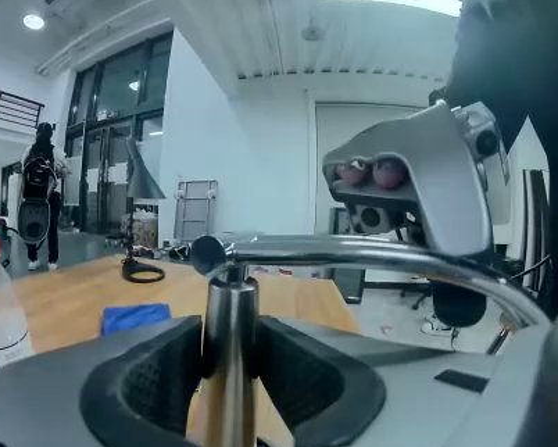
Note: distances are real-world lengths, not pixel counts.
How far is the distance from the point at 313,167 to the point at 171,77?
284.3 centimetres

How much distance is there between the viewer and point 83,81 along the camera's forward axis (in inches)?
127.84

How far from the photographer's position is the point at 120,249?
2602 millimetres

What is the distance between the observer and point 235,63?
2279 millimetres

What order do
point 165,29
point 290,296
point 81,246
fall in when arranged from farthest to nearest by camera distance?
point 165,29
point 81,246
point 290,296

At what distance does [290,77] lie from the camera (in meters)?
2.66

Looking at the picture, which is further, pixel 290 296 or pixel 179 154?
pixel 179 154

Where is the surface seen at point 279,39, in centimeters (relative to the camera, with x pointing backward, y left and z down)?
(-190.9, -11.6, -204.0)

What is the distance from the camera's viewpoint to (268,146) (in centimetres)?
285.6

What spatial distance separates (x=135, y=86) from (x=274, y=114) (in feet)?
10.57

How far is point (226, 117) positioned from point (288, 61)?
3.811ft

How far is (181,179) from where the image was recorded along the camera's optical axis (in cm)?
292.4

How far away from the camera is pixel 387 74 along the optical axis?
2.56 m

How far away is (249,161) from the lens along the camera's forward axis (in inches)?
113.39

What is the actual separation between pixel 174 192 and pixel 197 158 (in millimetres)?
643

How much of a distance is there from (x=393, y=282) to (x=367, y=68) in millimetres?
2931

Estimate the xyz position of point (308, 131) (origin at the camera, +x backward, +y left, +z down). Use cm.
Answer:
(-281.7, -44.8, -127.0)

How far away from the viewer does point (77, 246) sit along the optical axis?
7.826 feet

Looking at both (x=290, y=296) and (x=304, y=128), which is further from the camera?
(x=304, y=128)

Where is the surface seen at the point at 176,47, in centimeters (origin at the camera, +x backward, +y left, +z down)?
(-274.3, 164.6, -318.1)

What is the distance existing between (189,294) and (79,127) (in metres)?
5.80

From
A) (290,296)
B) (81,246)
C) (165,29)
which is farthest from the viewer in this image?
(165,29)
